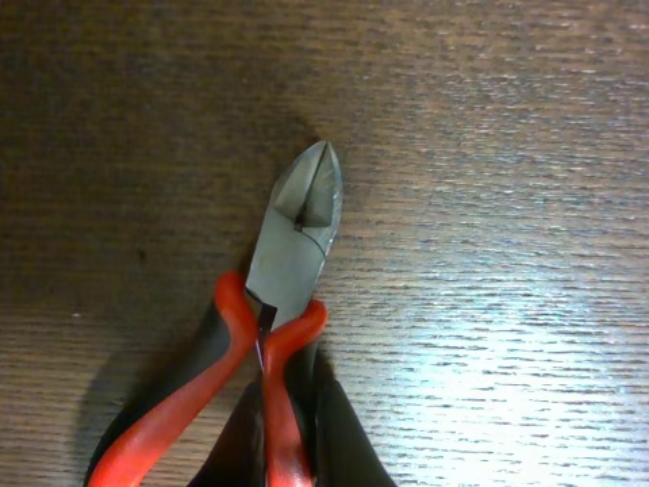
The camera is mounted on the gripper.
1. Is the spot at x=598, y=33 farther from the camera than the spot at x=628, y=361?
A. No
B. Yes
A.
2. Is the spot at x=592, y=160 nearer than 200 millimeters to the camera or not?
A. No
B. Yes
B.
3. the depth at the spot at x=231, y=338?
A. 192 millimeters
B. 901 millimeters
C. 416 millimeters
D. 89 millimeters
D.
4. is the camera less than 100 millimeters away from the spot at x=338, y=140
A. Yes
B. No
A.
